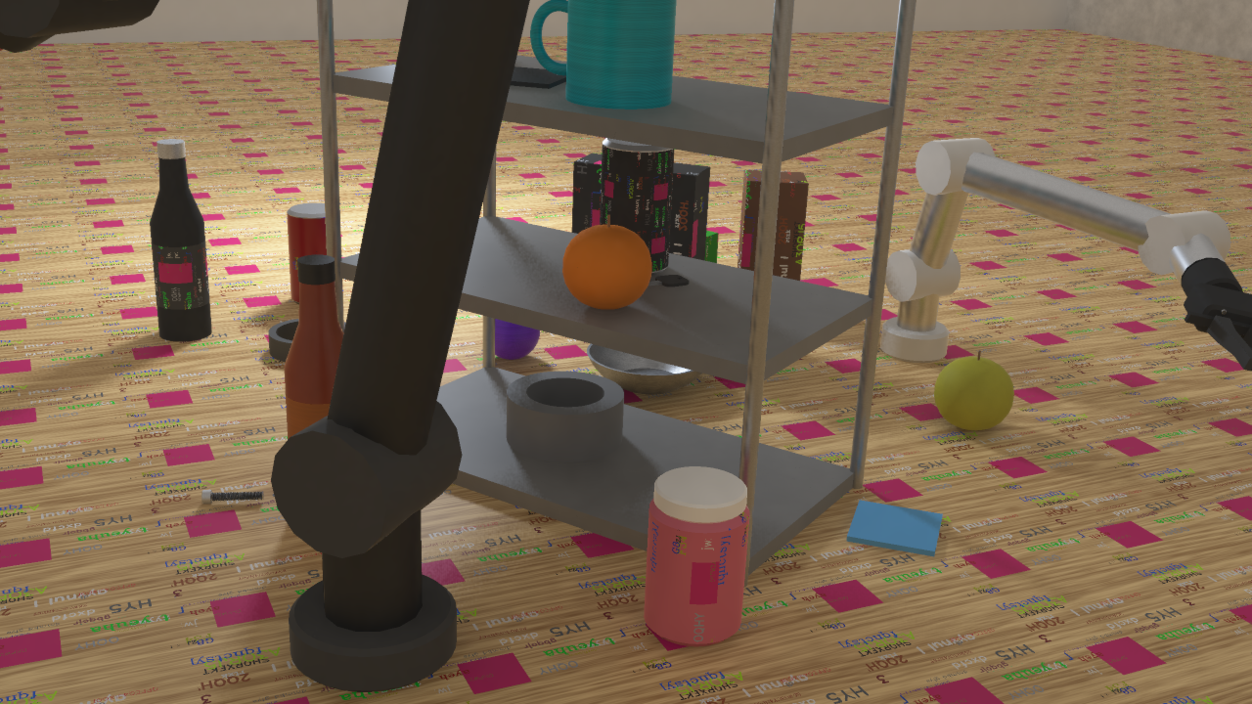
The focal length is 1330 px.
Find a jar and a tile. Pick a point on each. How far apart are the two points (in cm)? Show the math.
Jar: pixel (696, 555), depth ~ 95.6 cm
Tile: pixel (895, 528), depth ~ 117.1 cm
Offset across the image ~ 18.7 cm
Depth offset = 117.1 - 95.6 = 21.5 cm
Straight-line distance = sqrt(offset across the image**2 + depth offset**2) = sqrt(18.7**2 + 21.5**2) = 28.5 cm
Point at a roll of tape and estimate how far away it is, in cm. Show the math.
Location: (564, 424)
Edges: (507, 416), (622, 416)
Apparent size = 622 - 507 = 115 px
Actual size ~ 11.0 cm
Distance = focal length * actual size / apparent size = 1330 * 11.0 / 115 = 127.2 cm
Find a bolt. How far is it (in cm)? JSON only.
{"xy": [230, 496], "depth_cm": 117.4}
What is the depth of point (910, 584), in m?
1.09
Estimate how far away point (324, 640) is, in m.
0.91
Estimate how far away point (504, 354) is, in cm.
152.1
